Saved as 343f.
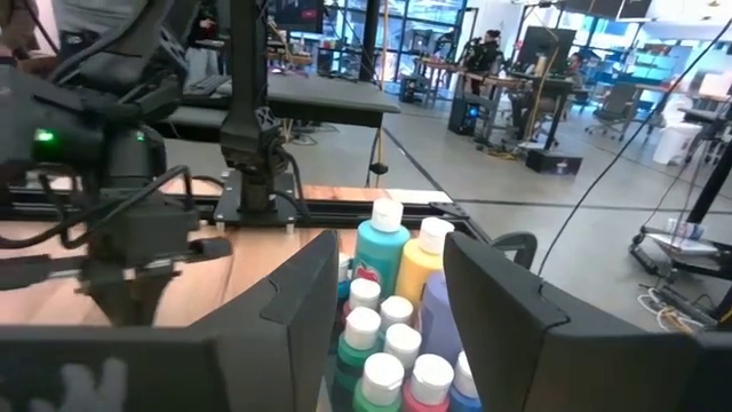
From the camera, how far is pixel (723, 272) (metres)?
2.17 metres
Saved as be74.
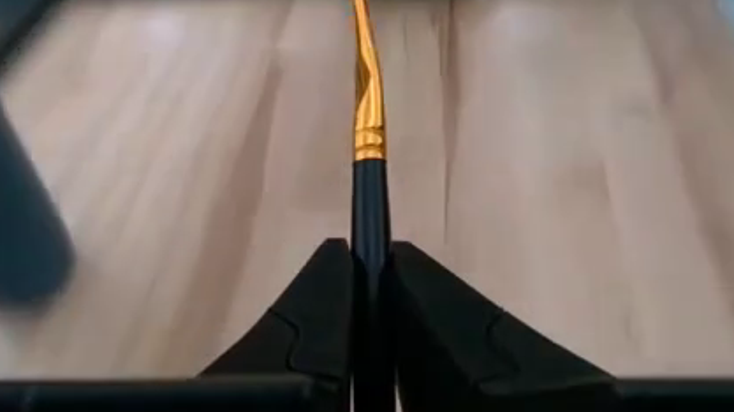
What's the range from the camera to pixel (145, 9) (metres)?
0.52 metres
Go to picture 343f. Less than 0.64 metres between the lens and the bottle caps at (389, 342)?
Yes
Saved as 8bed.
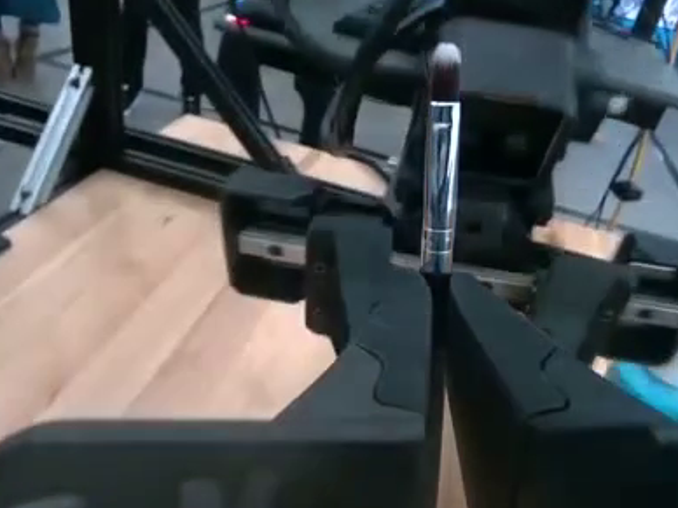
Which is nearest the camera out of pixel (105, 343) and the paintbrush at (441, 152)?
The paintbrush at (441, 152)
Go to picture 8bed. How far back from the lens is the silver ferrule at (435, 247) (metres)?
0.11 metres
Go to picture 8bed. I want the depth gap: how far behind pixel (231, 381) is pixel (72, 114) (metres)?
0.15 metres
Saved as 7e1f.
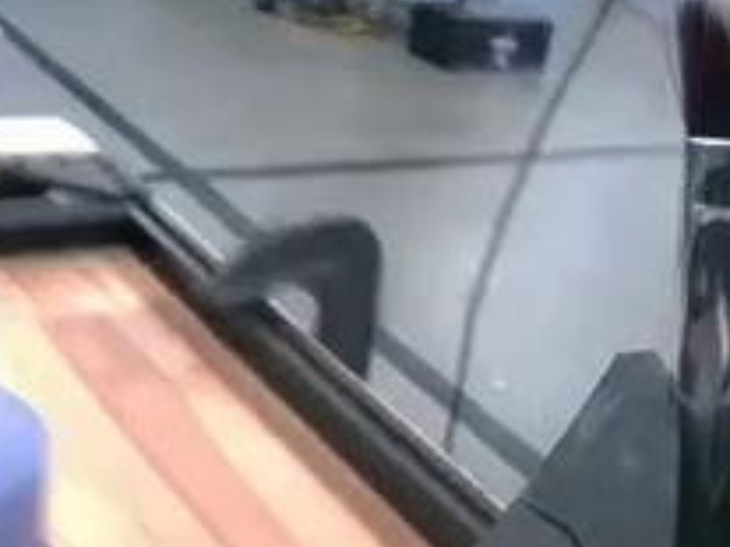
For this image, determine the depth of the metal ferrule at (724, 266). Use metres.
0.09 metres
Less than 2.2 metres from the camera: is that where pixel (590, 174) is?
No
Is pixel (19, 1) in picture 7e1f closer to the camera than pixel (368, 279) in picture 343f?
No
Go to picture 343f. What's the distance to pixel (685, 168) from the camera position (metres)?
4.39 metres
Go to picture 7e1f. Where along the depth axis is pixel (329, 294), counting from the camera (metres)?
0.57 metres
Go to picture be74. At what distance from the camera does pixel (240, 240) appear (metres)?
0.33 metres
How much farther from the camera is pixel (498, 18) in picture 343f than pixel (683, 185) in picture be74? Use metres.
4.44 metres
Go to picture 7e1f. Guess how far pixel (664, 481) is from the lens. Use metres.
0.08 metres
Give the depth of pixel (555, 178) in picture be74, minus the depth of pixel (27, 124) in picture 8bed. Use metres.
-0.29 metres
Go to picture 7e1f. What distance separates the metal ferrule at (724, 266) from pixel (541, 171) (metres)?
3.49 metres
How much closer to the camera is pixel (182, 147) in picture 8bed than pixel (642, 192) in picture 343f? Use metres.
3.18 metres
